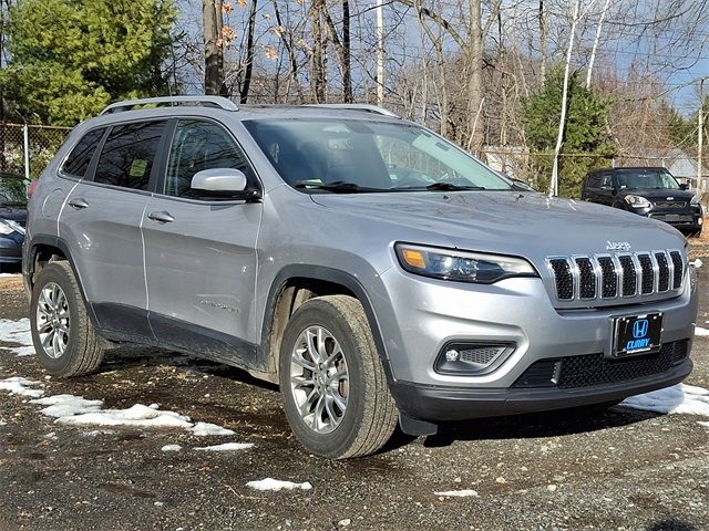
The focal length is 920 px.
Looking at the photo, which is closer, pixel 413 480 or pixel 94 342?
pixel 413 480

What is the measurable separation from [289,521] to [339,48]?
17516 millimetres

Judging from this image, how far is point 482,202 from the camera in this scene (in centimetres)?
465

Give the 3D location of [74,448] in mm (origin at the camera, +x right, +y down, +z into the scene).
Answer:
(-1395, 914, 4578)

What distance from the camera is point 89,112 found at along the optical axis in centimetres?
1908

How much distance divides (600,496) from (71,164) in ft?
14.0

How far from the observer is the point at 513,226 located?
4.11m

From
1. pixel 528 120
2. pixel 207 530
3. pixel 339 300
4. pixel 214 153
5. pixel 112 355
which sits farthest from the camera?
pixel 528 120

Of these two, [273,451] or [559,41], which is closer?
[273,451]

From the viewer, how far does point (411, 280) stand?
3875 millimetres

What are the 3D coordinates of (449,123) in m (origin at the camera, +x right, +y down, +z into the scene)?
(2.87, -4.31, 27.78)

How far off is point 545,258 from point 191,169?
233 cm

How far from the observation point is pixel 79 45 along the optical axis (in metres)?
18.7

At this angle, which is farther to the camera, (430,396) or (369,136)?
(369,136)

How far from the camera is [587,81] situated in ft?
129

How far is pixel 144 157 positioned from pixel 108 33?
14.3m

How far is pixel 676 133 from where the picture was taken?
45438mm

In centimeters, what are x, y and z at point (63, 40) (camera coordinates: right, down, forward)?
(-596, -462, 1881)

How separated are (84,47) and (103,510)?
54.6ft

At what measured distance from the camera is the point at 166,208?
5.27m

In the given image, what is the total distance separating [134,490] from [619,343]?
7.25 ft

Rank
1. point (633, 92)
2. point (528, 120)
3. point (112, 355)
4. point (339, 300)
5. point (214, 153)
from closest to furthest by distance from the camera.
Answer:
point (339, 300) → point (214, 153) → point (112, 355) → point (528, 120) → point (633, 92)

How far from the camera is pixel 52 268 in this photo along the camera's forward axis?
6.29 meters
